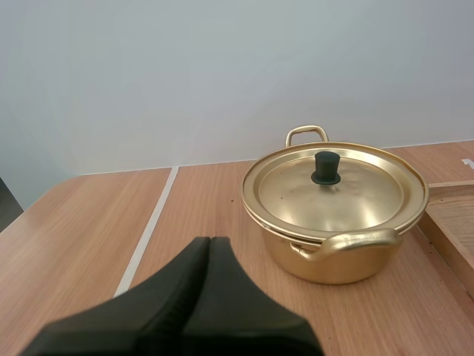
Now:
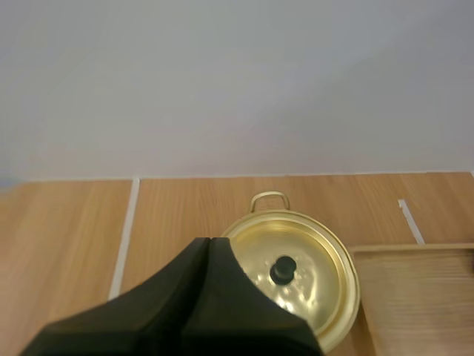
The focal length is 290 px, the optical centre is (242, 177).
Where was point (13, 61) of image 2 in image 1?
[83, 37]
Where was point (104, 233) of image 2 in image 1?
[139, 203]
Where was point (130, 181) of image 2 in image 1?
[170, 169]
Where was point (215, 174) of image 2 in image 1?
[252, 157]
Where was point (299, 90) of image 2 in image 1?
[322, 40]
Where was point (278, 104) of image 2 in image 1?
[304, 58]
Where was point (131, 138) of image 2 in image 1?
[171, 114]
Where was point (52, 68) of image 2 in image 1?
[110, 41]
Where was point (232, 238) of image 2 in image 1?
[268, 164]
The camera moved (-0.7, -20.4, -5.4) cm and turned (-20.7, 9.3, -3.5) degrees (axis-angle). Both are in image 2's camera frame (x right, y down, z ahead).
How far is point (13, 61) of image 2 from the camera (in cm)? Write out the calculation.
Same point in image 1: (83, 37)
Lens distortion: small
Without the rotation = (83, 37) rotated by (20.7, -9.3, 3.5) degrees = (-40, -184)
Parallax in y = -184 - 61 = -245 px
Pixels from centre = -184 - 177 = -361 px
Depth = (focal length * move down - pixels from centre * move ahead) / parallax = (290 * (-20.4) - (-361) * (-5.4)) / (-245) = (-5916 - 1949.4) / (-245) = -7865.4 / (-245) = 32.1 cm
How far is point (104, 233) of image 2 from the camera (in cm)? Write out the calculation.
Same point in image 1: (139, 203)
Lens distortion: small
Without the rotation = (139, 203) rotated by (20.7, -9.3, 3.5) degrees = (78, 85)
Parallax in y = 85 - 233 = -148 px
Pixels from centre = 85 - 177 = -92 px
Depth = (focal length * move down - pixels from centre * move ahead) / parallax = (290 * (-20.4) - (-92) * (-5.4)) / (-148) = (-5916 - 496.8) / (-148) = -6412.8 / (-148) = 43.3 cm
